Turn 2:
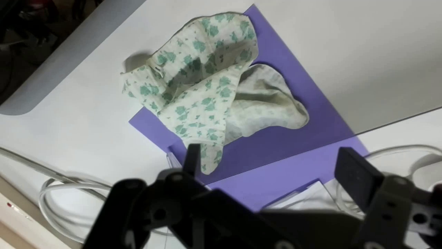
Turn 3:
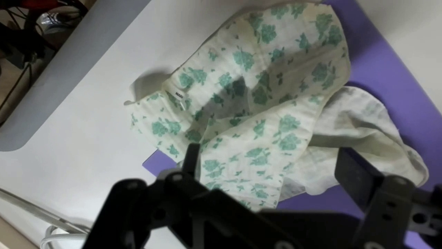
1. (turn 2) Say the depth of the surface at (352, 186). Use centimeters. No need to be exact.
14 cm
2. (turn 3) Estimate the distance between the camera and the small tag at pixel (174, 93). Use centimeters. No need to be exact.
23 cm
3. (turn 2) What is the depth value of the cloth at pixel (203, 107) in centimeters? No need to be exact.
34 cm
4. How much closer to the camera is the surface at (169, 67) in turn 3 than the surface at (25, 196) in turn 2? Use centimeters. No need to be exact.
26 cm
